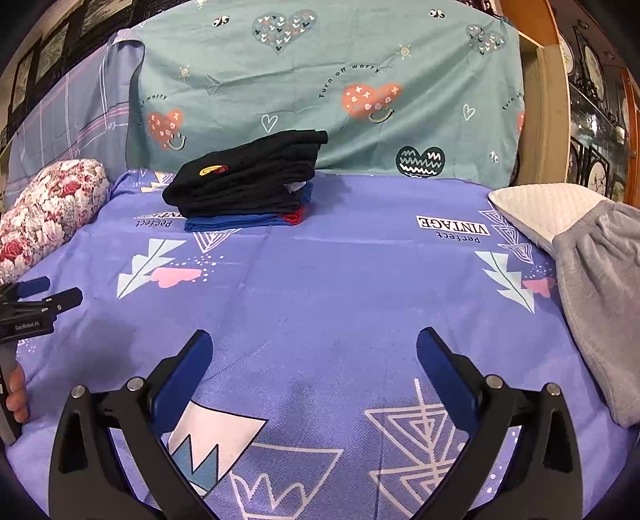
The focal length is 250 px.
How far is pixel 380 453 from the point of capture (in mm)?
132

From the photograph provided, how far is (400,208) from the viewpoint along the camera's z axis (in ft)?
1.562

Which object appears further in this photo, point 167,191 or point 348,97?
point 348,97

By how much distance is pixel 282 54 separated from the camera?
45.7cm

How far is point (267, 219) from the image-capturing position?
422mm

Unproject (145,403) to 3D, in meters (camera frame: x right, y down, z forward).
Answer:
(-0.056, 0.046, 0.055)

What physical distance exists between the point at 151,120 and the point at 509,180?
45.17 inches

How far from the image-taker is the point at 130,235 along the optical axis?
1.332 ft

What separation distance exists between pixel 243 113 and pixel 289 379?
0.627m

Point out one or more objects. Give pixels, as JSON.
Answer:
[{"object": "white pillow", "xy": [548, 211]}]

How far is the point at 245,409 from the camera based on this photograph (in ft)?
0.543

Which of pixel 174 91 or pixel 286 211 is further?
pixel 174 91

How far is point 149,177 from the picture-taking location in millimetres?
604

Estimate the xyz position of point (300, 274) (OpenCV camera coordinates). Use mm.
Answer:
(-23, 16, 326)

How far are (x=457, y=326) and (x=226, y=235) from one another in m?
0.375

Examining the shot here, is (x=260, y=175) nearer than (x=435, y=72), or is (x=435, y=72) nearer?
(x=260, y=175)

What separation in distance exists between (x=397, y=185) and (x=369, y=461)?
536 mm

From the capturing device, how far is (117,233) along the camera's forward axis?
0.414 m
